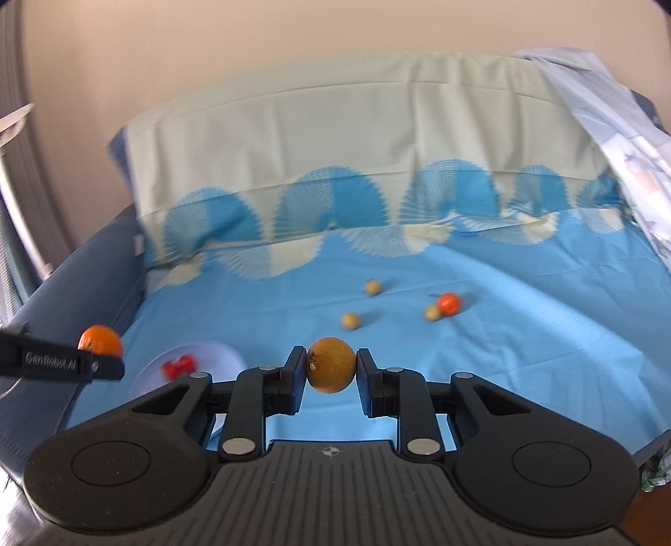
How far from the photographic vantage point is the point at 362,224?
729 millimetres

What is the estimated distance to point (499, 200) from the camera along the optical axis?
2.227 ft

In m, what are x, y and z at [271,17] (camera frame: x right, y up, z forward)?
(-0.155, 0.667, 0.574)

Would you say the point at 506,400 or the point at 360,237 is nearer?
the point at 506,400

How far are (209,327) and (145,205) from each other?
0.385 metres

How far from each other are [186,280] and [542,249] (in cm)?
81.3

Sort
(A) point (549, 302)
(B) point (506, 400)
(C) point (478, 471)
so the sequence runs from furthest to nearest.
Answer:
(A) point (549, 302)
(B) point (506, 400)
(C) point (478, 471)

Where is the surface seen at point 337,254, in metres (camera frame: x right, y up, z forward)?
(0.012, 0.059, 0.669)

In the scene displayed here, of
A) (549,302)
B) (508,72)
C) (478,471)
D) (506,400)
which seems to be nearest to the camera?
(478,471)

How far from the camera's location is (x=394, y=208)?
71.8 centimetres

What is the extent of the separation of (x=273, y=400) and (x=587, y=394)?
0.433 m

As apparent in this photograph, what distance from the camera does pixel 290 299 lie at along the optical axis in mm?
577

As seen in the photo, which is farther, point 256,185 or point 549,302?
point 256,185

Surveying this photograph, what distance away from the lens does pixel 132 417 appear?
0.197ft

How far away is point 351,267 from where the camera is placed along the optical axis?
0.630m

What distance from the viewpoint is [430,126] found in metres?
0.639

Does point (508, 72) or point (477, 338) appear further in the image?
point (508, 72)

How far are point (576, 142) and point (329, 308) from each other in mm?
852

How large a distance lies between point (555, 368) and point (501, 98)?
64.5 cm

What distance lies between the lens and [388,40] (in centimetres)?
60.7

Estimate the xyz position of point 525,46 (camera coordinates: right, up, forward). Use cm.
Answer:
(55.8, 67.7, 58.2)

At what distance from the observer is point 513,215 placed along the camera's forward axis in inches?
26.53

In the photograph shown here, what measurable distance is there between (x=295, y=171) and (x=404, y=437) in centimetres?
68.1
